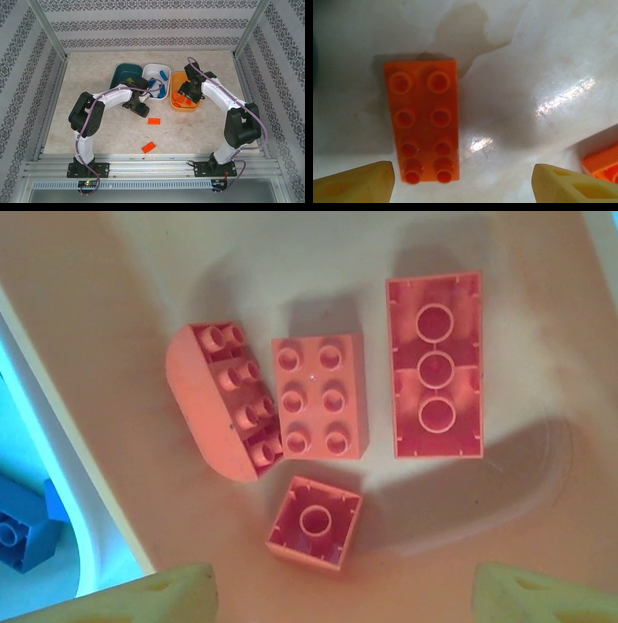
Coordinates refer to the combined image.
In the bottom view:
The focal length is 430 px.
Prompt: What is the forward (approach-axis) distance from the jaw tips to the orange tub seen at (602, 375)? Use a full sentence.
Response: Along where the gripper points, the separation between its tips and the orange tub seen at (602, 375) is 4.4 cm.

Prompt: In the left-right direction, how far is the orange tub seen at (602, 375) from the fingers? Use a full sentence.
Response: Measured left/right from the fingertips, the orange tub seen at (602, 375) sits 7.3 cm to the right.

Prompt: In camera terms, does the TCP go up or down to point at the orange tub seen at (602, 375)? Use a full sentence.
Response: Going by the hand-eye camera, the hand must shift toward the orange tub seen at (602, 375) up.

